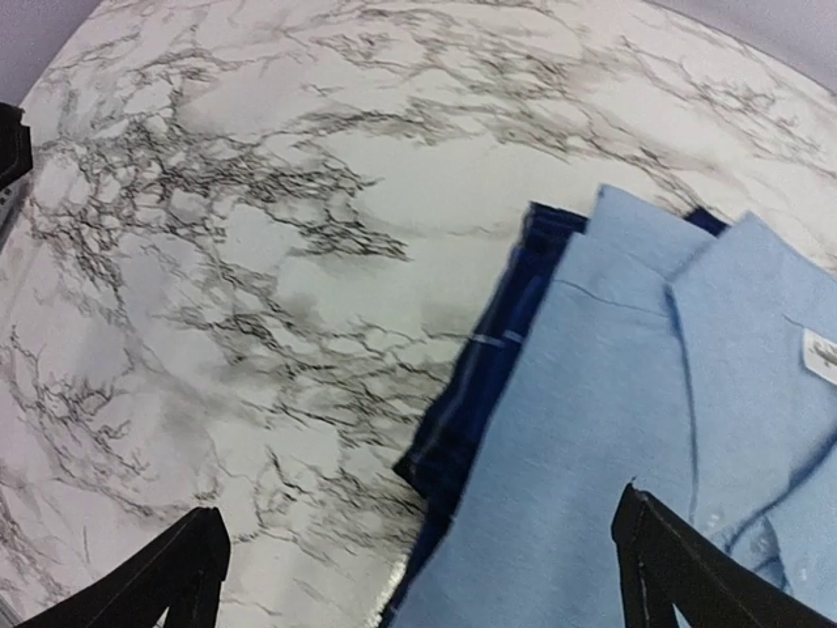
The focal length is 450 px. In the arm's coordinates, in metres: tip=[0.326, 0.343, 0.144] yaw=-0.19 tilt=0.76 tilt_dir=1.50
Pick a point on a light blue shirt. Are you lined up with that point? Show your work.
Light blue shirt: at (628, 432)
Where the gripper would land if lowered vertically: (433, 499)
Offset right in the image ≈ 0.069 m
Offset up in the image ≈ 0.022 m
Image right, in the arm's axes = (cos(yaw), sin(yaw)) = (cos(-0.19), sin(-0.19)) = (0.982, -0.189)
Image up, in the arm's axes = (-sin(yaw), cos(yaw)) = (0.189, 0.982)
Move = offset right × image right + offset up × image up = 0.069 × (0.982, -0.189) + 0.022 × (0.189, 0.982) = (0.072, 0.009) m
Goal = tip + move = (0.326, 0.343) + (0.072, 0.009) = (0.398, 0.352) m
Length of the move = √(0.072² + 0.009²) = 0.073 m
Lined up (within 0.02 m)? 0.073 ≥ 0.02, so no
